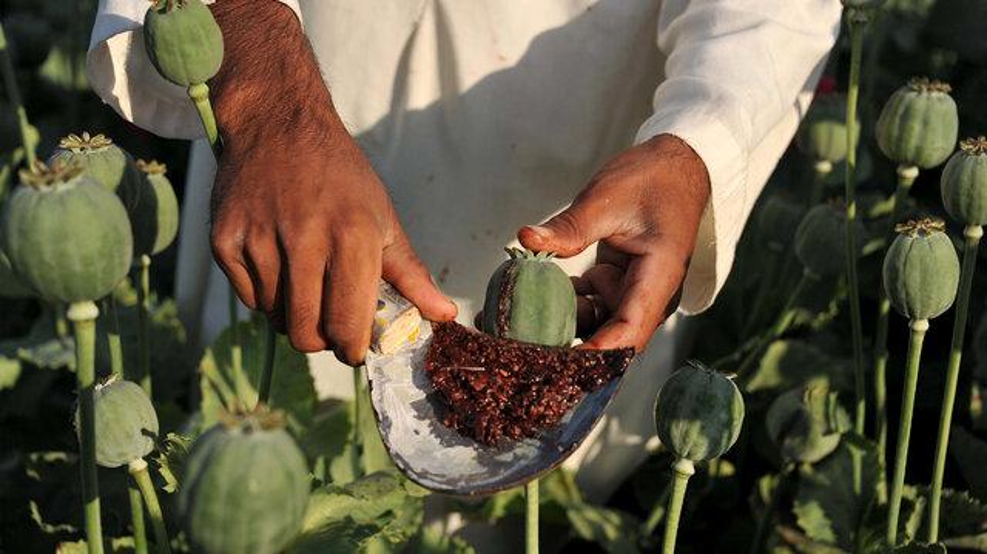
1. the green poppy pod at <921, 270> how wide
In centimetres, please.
~4.0 cm
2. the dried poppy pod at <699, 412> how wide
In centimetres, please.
~4.8 cm
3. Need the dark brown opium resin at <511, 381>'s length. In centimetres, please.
~9.9 cm
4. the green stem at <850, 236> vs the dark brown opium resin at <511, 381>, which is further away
The green stem
